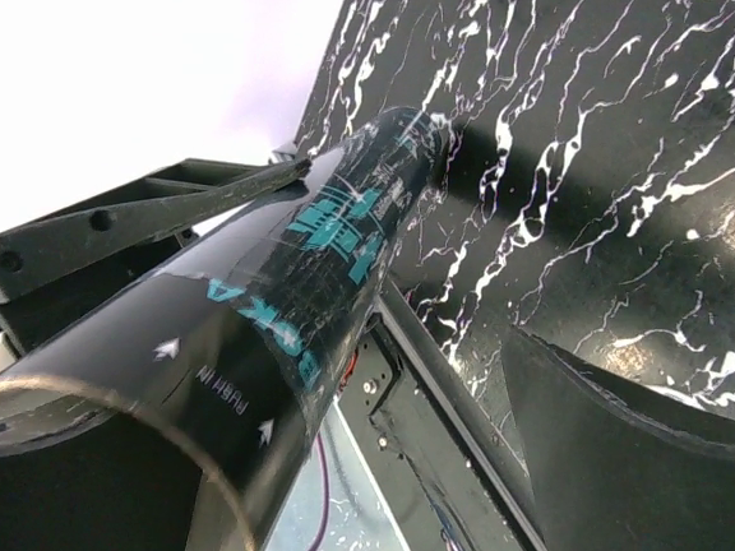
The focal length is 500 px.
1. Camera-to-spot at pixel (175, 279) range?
roughly 5 inches
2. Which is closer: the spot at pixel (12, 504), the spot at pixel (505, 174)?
the spot at pixel (12, 504)
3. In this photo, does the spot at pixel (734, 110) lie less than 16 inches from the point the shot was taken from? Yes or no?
yes
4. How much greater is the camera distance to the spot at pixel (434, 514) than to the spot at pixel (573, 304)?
roughly 4 inches
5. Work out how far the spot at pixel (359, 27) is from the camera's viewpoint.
roughly 22 inches
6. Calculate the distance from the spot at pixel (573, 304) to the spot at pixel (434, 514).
roughly 9 inches
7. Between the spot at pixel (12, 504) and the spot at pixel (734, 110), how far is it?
roughly 13 inches
